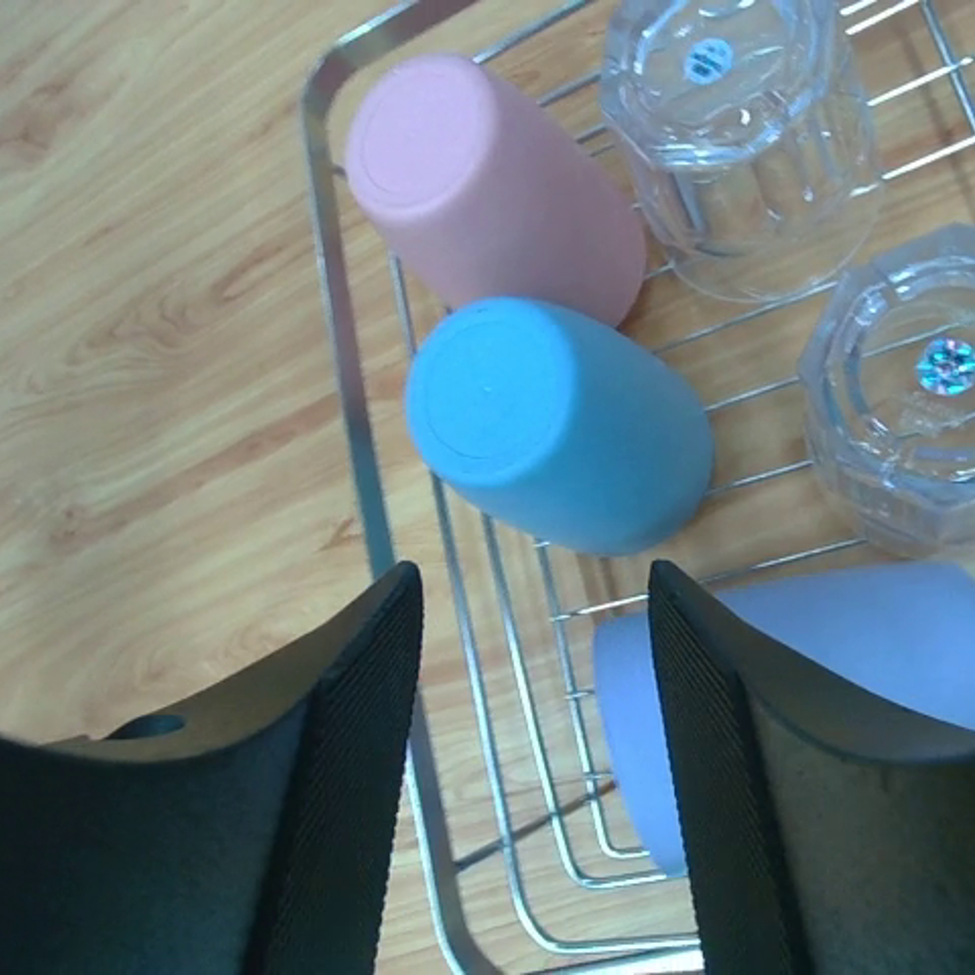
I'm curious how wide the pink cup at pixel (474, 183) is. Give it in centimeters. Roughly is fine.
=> Around 6 cm
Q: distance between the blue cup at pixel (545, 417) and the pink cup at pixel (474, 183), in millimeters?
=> Around 72 mm
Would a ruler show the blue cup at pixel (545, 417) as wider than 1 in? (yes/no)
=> Yes
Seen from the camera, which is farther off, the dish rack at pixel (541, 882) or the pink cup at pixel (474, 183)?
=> The dish rack
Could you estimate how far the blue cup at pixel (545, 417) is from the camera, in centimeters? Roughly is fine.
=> Around 20 cm
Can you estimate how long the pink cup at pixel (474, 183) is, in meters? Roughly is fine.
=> Around 0.12 m
